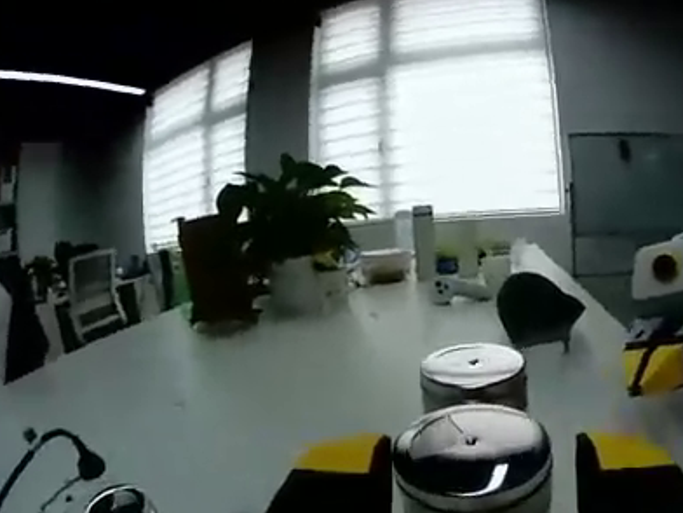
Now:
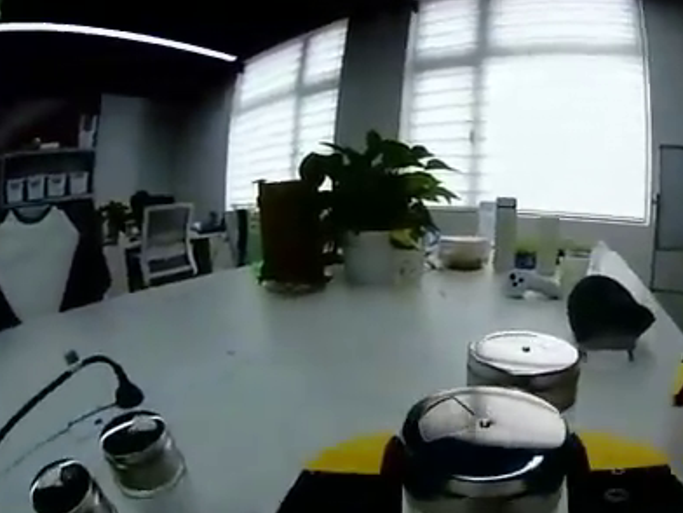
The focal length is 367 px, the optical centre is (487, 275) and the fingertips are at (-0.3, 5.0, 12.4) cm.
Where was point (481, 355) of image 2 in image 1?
[432, 373]
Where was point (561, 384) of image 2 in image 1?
[513, 390]
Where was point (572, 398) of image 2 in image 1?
[524, 401]
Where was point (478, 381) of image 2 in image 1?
[436, 399]
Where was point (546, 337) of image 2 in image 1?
[490, 347]
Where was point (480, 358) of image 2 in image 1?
[431, 377]
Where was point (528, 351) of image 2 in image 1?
[477, 363]
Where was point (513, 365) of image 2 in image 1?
[464, 379]
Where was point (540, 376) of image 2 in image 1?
[493, 385]
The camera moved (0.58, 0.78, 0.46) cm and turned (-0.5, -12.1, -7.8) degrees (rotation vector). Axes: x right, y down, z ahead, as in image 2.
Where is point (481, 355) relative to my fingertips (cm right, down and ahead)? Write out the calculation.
Match in image 1: (432, 373)
Lens distortion: too large to triangulate
Depth by eye ≈ 16.8 cm
Right of the camera = (x - centre x) × depth / focal length = (481 - 487) × 16.8 / 367 = -0.3 cm
Down from the camera = (y - centre y) × depth / focal length = (355 - 275) × 16.8 / 367 = 3.7 cm
Offset = (right, down, depth) - fingertips = (-0.3, 3.7, 16.8) - (-0.3, 5.0, 12.4) = (0.0, -1.3, 4.4) cm
Between the fingers? no
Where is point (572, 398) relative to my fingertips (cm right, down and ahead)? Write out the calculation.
Match in image 1: (524, 401)
Lens distortion: too large to triangulate
Depth by eye ≈ 16.3 cm
Right of the camera ≈ 4.0 cm
Down from the camera ≈ 5.8 cm
Offset = (right, down, depth) - fingertips = (4.0, 5.8, 16.3) - (-0.3, 5.0, 12.4) = (4.3, 0.8, 3.9) cm
Between the fingers? no
